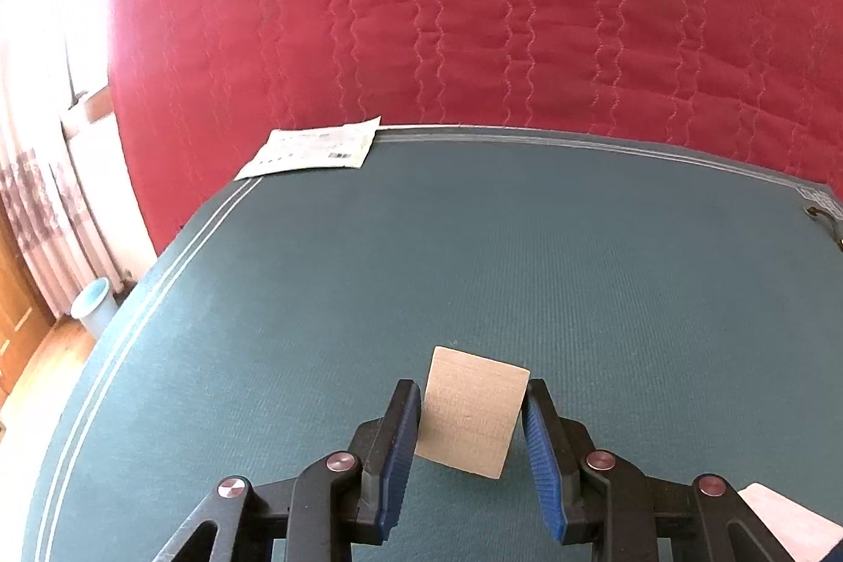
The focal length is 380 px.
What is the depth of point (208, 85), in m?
0.378
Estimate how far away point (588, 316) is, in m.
0.195
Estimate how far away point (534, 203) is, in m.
0.275
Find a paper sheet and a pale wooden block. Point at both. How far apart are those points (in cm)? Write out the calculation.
Paper sheet: at (321, 148), depth ≈ 34.7 cm
Pale wooden block: at (473, 396), depth ≈ 10.9 cm
Difference across the image ≈ 23.9 cm
Depth difference = 34.7 - 10.9 = 23.8 cm
Straight-line distance = sqrt(difference across the image^2 + depth difference^2) = sqrt(23.9^2 + 23.8^2) = 33.7 cm
